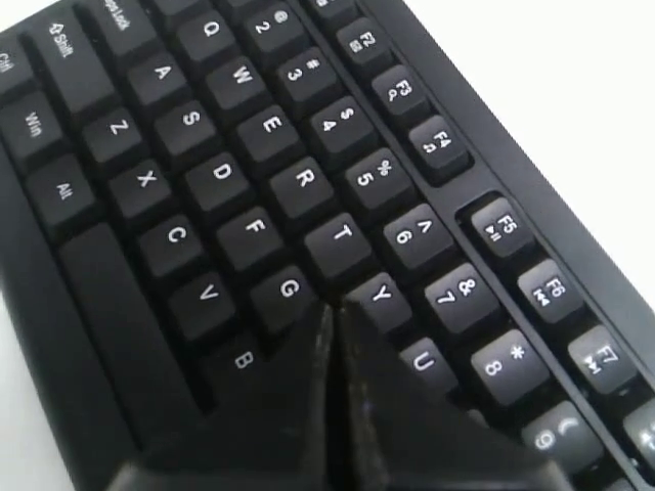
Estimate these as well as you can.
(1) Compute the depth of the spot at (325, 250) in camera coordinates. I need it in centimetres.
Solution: 13.2
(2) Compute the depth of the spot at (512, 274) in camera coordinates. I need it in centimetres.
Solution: 12.7
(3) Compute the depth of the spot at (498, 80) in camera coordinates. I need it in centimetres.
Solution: 17.0
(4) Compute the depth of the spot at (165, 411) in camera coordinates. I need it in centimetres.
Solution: 12.5
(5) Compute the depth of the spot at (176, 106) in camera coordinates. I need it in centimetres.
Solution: 14.8
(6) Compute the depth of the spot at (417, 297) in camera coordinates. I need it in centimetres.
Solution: 12.8
